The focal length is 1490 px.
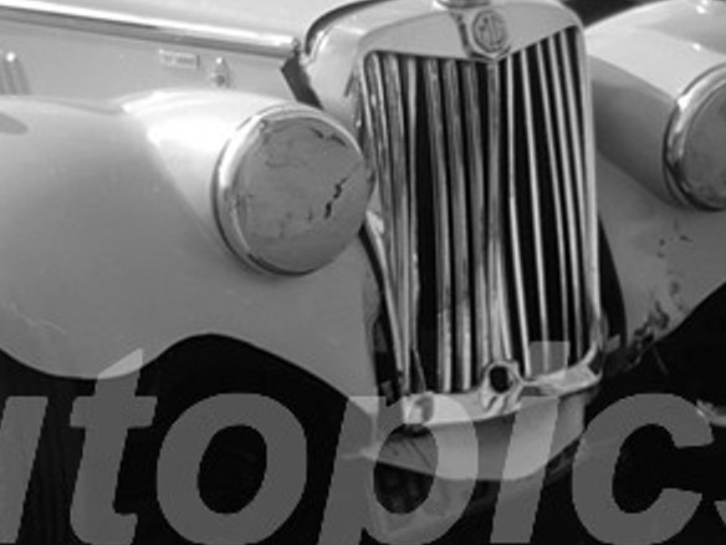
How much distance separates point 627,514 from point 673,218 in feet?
2.22

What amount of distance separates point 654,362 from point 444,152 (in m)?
0.85

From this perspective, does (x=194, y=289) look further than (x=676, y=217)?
No

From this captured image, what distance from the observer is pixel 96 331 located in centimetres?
220

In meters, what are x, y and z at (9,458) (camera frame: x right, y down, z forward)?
(-0.54, 0.28, 2.27)

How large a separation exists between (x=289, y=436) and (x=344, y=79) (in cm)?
61

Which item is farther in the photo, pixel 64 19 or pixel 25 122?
pixel 64 19

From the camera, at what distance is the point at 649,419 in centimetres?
302

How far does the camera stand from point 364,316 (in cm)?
244

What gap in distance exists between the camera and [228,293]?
230 centimetres

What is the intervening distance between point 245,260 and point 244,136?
0.19 meters

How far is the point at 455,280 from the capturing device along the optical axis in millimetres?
2550

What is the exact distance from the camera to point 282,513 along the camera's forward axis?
8.42 ft

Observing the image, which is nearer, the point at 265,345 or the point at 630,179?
the point at 265,345

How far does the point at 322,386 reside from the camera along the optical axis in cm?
247

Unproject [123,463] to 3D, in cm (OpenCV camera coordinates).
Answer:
(-41, 32, 254)

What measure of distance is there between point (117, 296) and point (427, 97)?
0.65m

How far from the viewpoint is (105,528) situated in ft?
7.68

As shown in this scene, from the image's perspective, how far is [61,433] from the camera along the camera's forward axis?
2.30 meters

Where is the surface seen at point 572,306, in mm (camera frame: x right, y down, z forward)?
(372, 60, 2674)

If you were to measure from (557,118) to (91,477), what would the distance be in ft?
3.36
